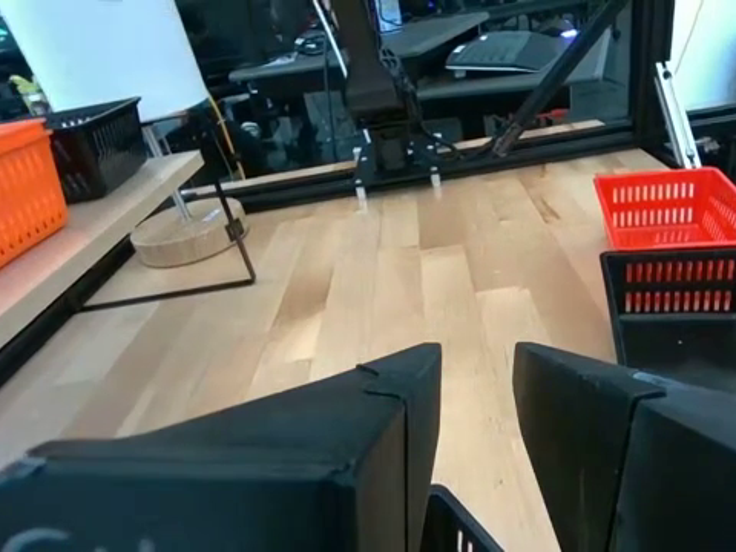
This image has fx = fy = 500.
- Which side of the gripper jaws is the orange shelf basket located at x=2, y=200 on in the image, right or left?
a: right
b: left
- b
- State whether the black basket located at x=721, y=328 appears to the right or left of the fingertips in the image.
a: right
b: left
- a
- which way does the black basket located at x=721, y=328 move in the image to get to the orange shelf basket located at x=2, y=200, up or down?
a: down
b: up
- b
- Quick check: if the gripper pushes 39 cm straight ahead, do the fingertips go beyond the black basket located at x=721, y=328?
a: Yes
b: No
- a
